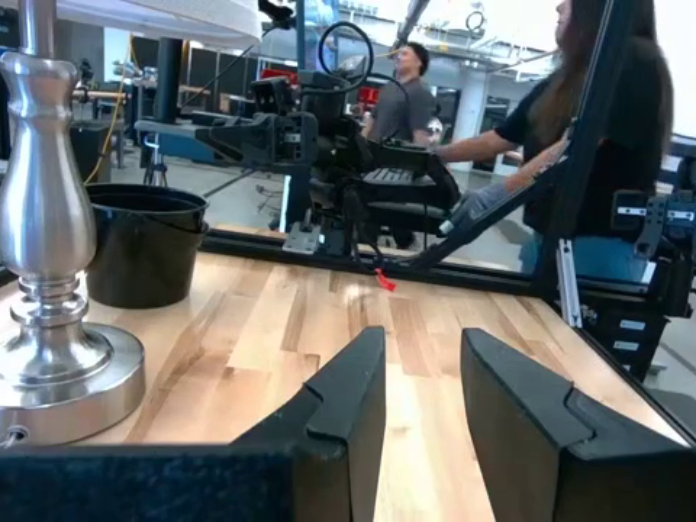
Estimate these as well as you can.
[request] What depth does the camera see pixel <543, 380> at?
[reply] Its depth is about 0.075 m.
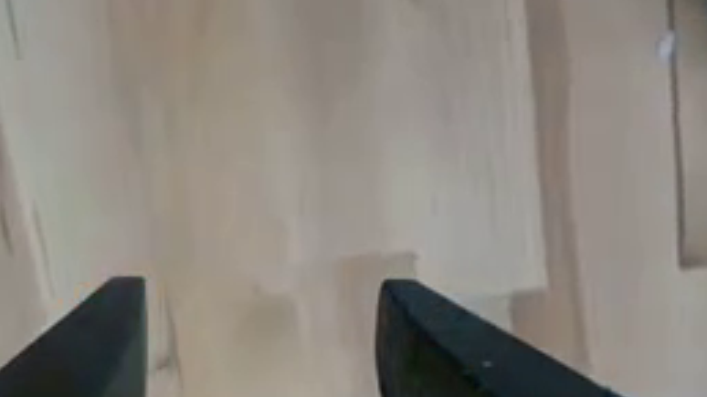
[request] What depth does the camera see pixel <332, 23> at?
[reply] Its depth is about 0.292 m.
